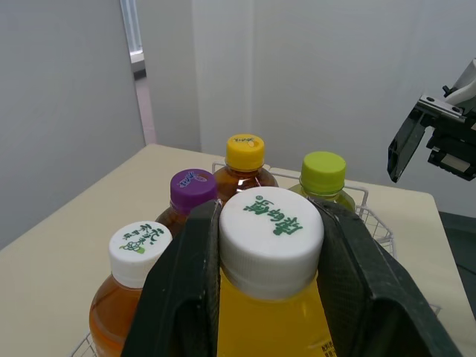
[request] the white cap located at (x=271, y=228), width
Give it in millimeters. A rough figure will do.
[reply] about 28 mm
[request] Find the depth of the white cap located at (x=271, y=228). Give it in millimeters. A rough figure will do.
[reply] about 82 mm
